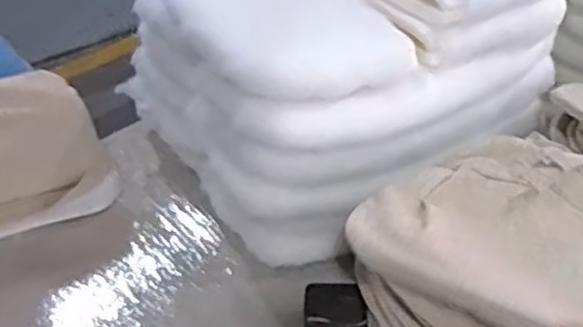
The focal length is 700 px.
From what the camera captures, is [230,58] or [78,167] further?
[78,167]

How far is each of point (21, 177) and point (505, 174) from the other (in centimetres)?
65.3

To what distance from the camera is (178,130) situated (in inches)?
40.22

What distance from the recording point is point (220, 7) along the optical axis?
857 mm

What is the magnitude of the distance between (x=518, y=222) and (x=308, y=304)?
294mm

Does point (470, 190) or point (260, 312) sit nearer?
point (470, 190)

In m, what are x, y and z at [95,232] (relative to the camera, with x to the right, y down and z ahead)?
(-0.305, 0.107, 1.065)

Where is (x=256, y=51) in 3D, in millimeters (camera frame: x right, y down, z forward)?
(-42, -127, 812)

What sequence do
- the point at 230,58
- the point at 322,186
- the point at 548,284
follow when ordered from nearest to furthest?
the point at 548,284, the point at 230,58, the point at 322,186

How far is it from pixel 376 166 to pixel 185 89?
27.6 centimetres

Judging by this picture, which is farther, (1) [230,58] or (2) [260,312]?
(2) [260,312]

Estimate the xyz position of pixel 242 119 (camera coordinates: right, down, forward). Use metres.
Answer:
(-0.060, -0.052, 0.845)

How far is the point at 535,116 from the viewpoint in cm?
100.4

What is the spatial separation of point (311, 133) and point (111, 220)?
404 millimetres

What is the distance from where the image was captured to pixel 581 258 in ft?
2.447

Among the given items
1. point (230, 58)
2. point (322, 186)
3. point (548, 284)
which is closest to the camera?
point (548, 284)

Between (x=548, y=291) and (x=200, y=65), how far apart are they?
0.484m

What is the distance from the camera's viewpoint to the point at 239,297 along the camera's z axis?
961 millimetres

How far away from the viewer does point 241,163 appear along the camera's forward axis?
0.900 meters

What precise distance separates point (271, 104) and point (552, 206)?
1.084 feet

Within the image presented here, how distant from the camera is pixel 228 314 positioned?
0.935 metres

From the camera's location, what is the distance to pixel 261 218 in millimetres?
950

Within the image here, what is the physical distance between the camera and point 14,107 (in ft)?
3.167
